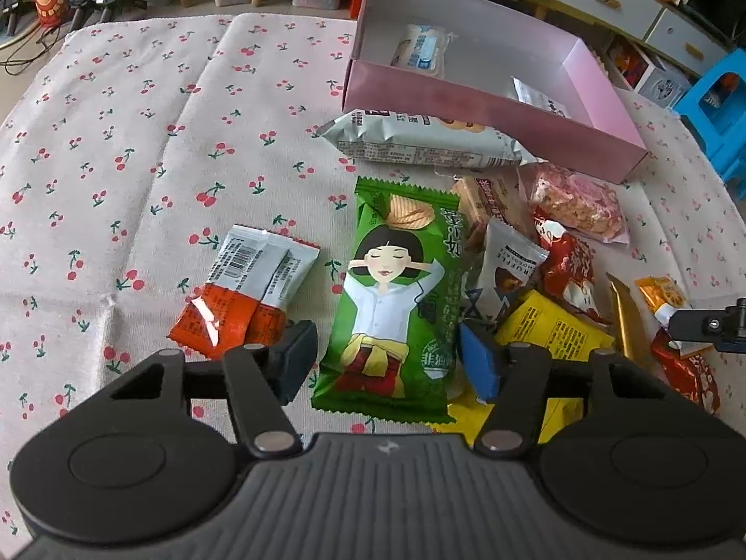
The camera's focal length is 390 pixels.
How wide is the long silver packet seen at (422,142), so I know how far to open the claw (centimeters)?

About 3.0 centimeters.

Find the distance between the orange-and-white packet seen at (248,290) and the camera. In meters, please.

About 0.164 meters.

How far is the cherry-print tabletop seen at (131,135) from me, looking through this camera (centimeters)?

About 21.3 centimeters.

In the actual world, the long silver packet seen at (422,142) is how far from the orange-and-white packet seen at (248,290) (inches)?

About 5.0 inches.

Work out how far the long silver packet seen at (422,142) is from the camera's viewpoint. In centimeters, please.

About 21.9 centimeters.

